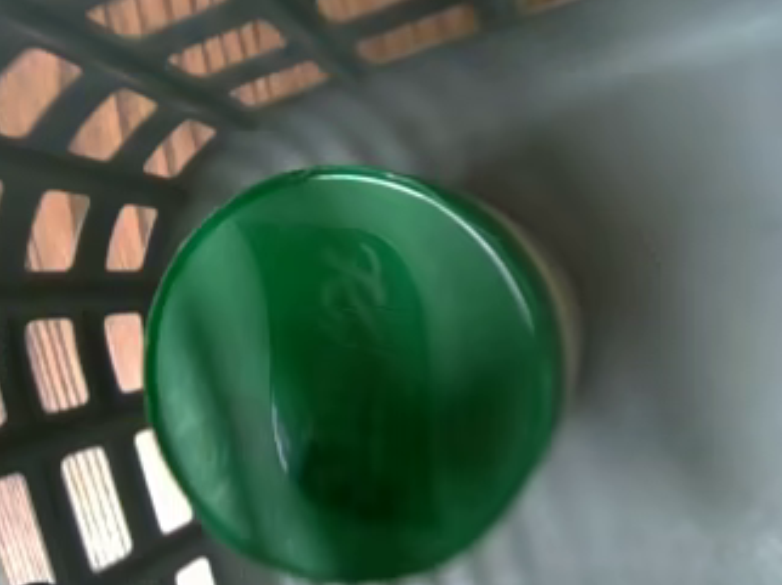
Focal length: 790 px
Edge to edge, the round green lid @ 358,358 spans 6.6 centimetres.
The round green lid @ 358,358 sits 11.9 centimetres from the camera.
